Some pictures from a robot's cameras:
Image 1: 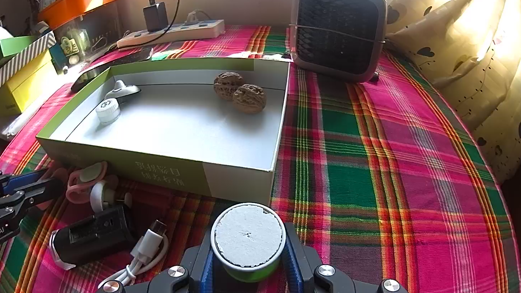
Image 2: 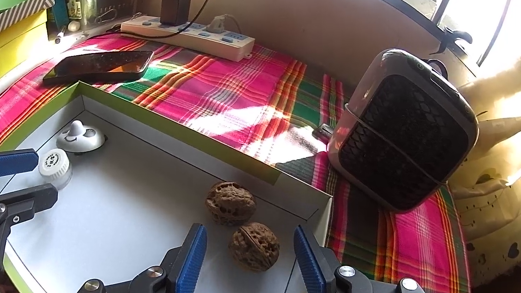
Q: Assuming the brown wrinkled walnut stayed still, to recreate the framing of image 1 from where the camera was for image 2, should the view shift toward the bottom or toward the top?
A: Toward the bottom
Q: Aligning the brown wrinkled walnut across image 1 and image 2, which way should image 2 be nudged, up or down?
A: Up
